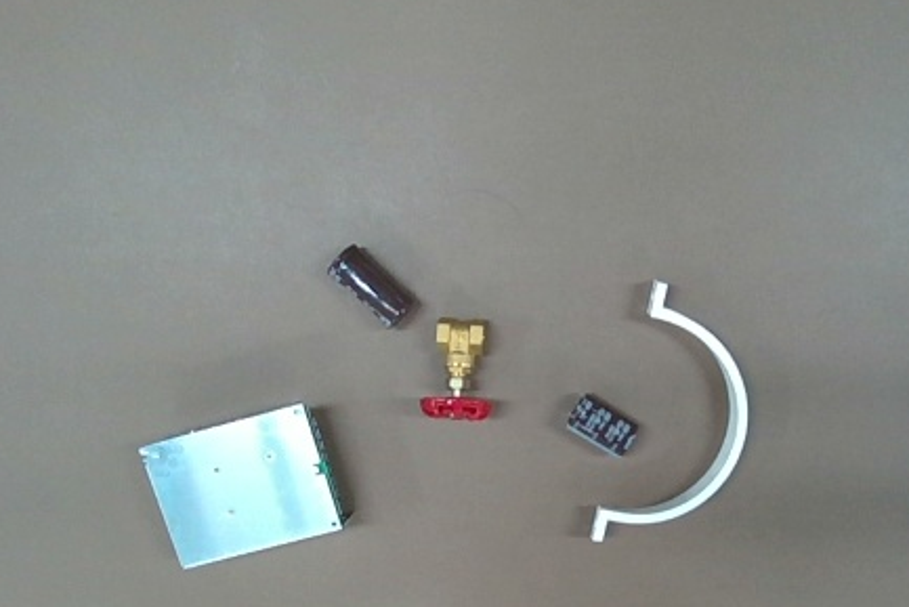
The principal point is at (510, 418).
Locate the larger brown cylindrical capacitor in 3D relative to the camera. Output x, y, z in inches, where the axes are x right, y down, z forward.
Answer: -4.3, -4.1, 23.0
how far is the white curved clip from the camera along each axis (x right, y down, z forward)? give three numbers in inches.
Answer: 5.0, 2.6, 24.1
